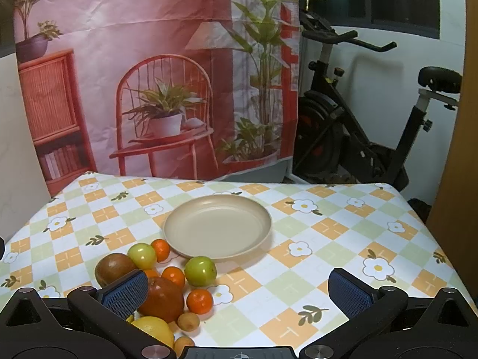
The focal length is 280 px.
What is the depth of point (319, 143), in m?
1.455
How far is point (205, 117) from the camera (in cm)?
114.1
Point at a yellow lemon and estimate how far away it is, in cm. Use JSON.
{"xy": [152, 326], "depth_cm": 28.6}
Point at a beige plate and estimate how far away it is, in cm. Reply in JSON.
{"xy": [218, 227], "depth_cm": 52.0}
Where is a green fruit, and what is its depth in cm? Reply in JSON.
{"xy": [142, 253], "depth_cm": 39.4}
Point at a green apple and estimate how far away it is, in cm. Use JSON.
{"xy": [200, 268], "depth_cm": 38.0}
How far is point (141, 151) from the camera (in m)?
1.047
